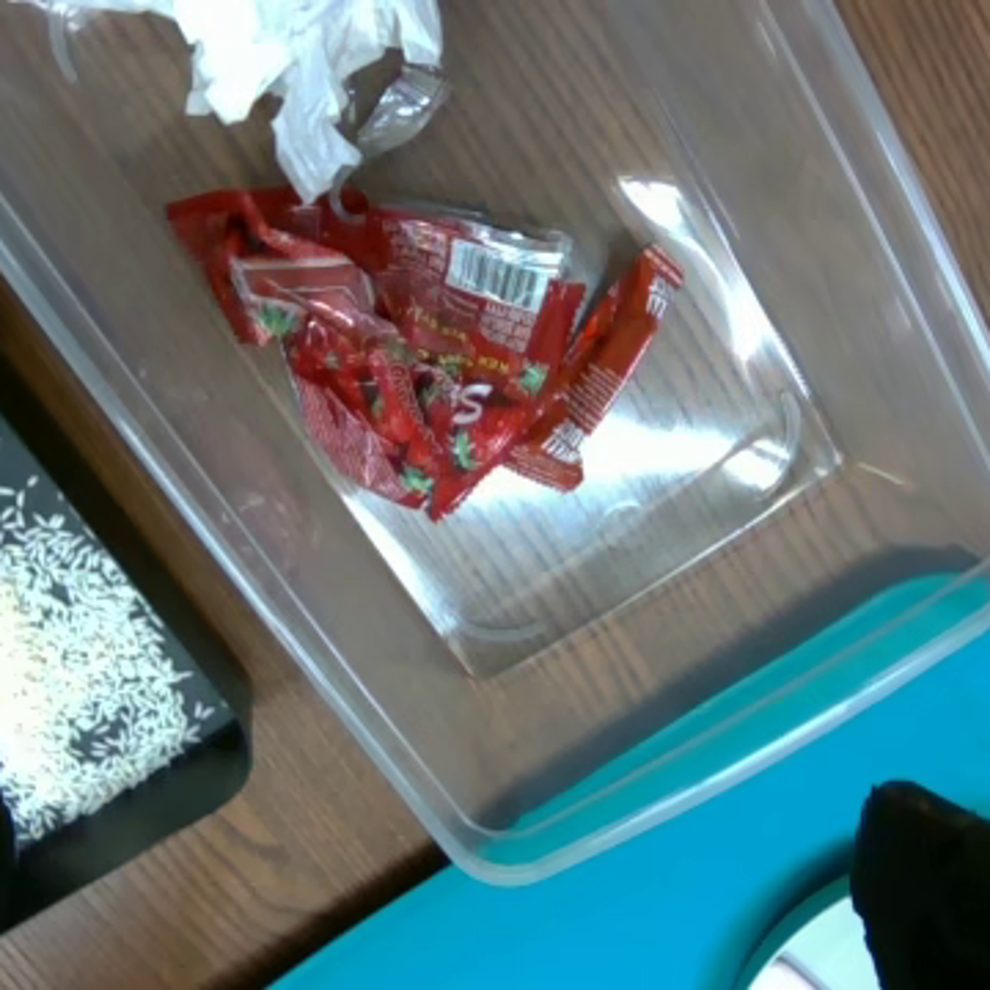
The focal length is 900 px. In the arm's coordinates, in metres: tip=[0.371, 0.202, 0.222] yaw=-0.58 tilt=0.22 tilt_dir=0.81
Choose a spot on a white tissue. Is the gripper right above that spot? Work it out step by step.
White tissue: pixel (276, 45)
Where the gripper would land: (405, 453)
Gap right in the picture ≈ -0.035 m
Gap up in the picture ≈ 0.116 m
Picture right, in the arm's axes = (cos(yaw), sin(yaw)) = (cos(-0.58), sin(-0.58)) = (0.836, -0.548)
Picture up, in the arm's axes = (-sin(yaw), cos(yaw)) = (0.548, 0.836)
Move = gap right × picture right + gap up × picture up = -0.035 × (0.836, -0.548) + 0.116 × (0.548, 0.836) = (0.034, 0.116) m
New position = tip + move = (0.371, 0.202) + (0.034, 0.116) = (0.405, 0.318) m
Length of the move = √(0.034² + 0.116²) = 0.121 m
Lined up (within 0.02 m)? 0.121 ≥ 0.02, so no
